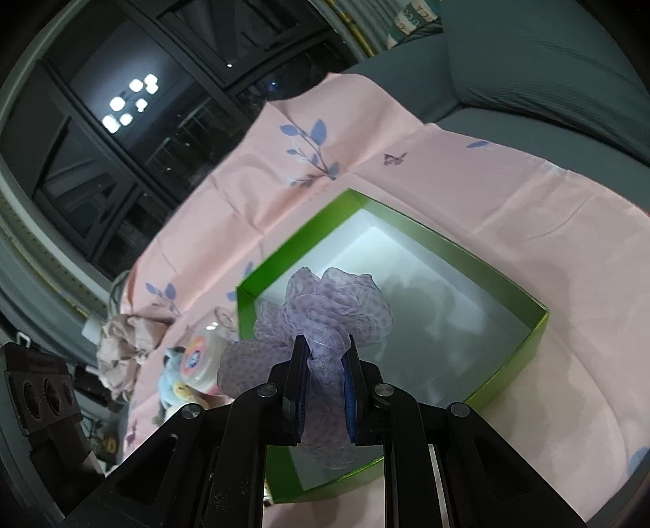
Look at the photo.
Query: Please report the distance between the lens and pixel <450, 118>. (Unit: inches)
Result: 18.1 inches
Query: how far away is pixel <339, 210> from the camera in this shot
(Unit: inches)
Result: 12.5 inches
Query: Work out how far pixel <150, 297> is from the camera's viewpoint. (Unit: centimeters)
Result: 63.7 centimeters
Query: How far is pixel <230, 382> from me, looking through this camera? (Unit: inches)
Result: 4.6 inches
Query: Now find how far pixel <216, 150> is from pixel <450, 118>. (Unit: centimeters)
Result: 109.0 centimeters
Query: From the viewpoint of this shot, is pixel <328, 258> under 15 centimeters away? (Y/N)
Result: N
